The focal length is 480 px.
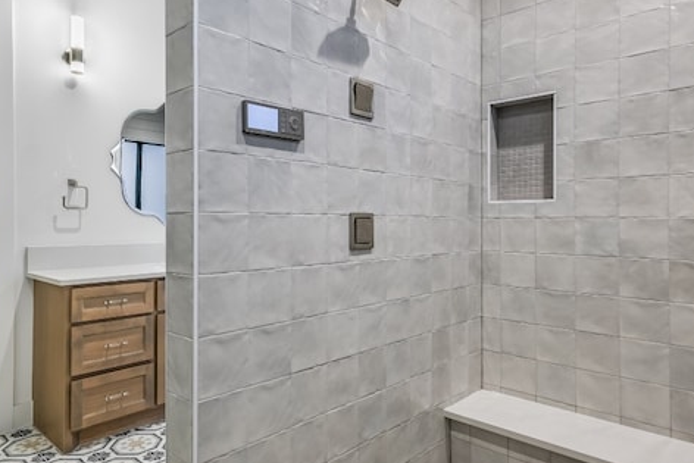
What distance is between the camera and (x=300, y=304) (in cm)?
135

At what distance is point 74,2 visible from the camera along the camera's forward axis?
2.79m

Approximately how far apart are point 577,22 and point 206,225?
1759 mm

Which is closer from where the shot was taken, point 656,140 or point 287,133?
point 287,133

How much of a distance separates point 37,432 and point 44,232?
1.13 m

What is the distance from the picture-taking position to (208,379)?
111 cm

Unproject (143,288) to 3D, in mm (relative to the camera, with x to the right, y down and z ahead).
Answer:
(-1127, 317, 2552)

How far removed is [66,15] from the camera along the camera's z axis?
2.77m

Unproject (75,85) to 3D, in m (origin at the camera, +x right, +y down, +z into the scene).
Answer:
(-1.67, -0.89, 2.82)

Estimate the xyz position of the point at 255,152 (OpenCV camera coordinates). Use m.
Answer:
(-0.24, -0.20, 1.21)

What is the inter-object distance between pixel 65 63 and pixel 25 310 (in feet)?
4.86

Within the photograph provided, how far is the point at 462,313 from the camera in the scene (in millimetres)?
2128

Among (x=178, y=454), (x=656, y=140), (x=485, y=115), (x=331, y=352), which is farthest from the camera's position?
(x=485, y=115)

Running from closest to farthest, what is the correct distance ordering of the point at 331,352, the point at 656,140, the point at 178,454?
the point at 178,454 < the point at 331,352 < the point at 656,140

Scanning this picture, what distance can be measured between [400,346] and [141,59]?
104 inches

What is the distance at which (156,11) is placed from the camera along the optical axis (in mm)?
3212

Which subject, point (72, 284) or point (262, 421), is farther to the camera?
point (72, 284)

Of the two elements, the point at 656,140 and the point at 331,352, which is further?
the point at 656,140

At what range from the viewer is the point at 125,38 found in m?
3.06

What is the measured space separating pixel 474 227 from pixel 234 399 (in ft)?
4.62

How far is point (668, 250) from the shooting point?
5.95 ft

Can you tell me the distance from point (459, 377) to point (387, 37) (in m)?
1.43

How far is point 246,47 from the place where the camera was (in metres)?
1.19
